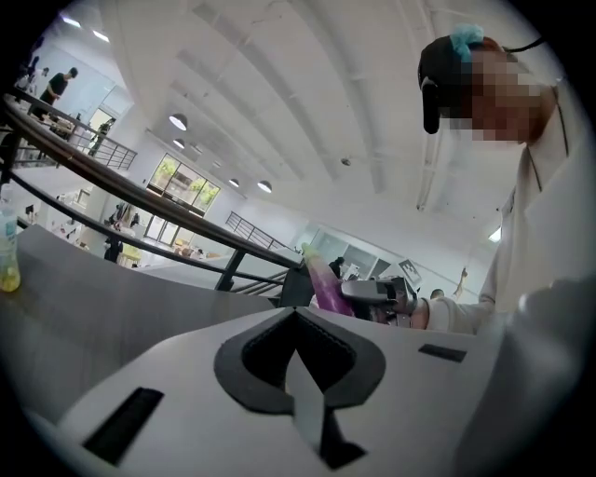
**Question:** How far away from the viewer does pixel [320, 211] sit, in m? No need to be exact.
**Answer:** 4.70

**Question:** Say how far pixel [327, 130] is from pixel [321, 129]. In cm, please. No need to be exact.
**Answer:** 16

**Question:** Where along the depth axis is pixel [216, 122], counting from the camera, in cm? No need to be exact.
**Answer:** 380

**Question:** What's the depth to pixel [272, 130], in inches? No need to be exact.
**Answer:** 146

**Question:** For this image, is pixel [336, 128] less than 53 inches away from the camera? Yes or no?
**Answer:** No.

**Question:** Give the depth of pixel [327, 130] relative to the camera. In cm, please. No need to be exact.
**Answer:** 290

